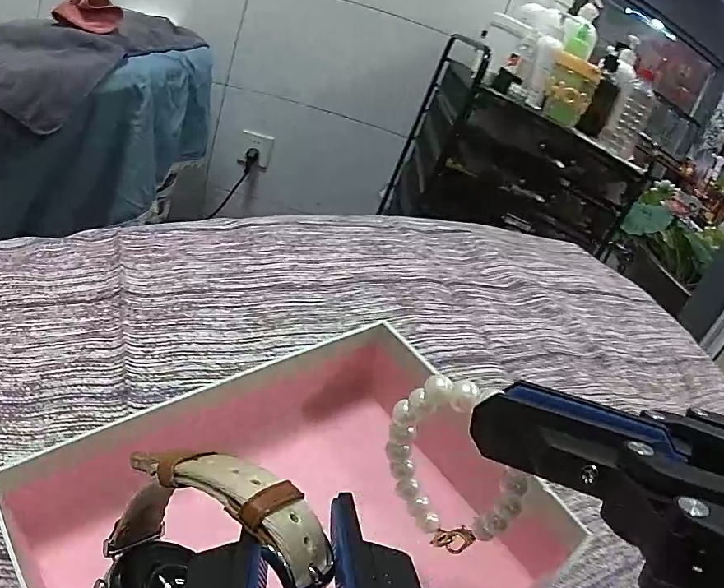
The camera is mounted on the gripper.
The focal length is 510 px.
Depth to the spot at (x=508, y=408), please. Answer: Around 13.0 centimeters.
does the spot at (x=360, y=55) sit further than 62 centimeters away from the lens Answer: Yep
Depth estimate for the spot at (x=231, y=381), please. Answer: 20.2 centimeters from the camera.
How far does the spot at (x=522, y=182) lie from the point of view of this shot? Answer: 82.2 centimeters, roughly.
